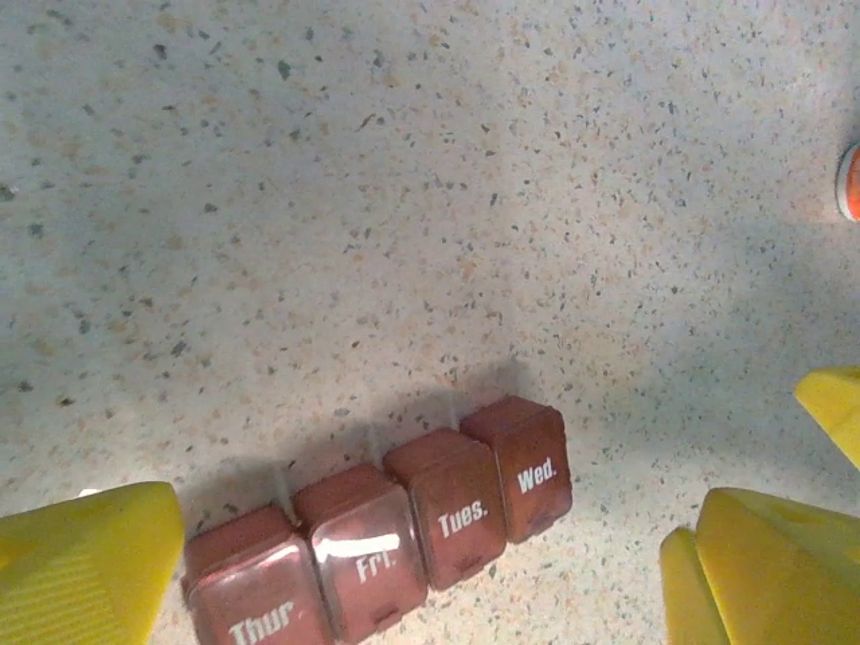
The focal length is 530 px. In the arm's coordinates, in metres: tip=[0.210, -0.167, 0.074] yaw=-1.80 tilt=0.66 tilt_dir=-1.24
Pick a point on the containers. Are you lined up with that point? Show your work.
Containers: at (405, 531)
Going straight down, the gripper lands at: (312, 416)
Offset right in the picture: about 0.017 m
Offset up in the picture: about -0.029 m
Picture right, in the arm's axes = (cos(yaw), sin(yaw)) = (cos(-1.80), sin(-1.80)) = (-0.227, -0.974)
Picture up, in the arm's axes = (-sin(yaw), cos(yaw)) = (0.974, -0.227)
Move = offset right * picture right + offset up * picture up = 0.017 * (-0.227, -0.974) + (-0.029) * (0.974, -0.227) = (-0.032, -0.010) m
New position = tip + move = (0.210, -0.167) + (-0.032, -0.010) = (0.178, -0.177) m
Length of the move = sqrt((-0.032)^2 + (-0.010)^2) = 0.034 m
Lined up (within 0.02 m)? 0.034 >= 0.02, so no
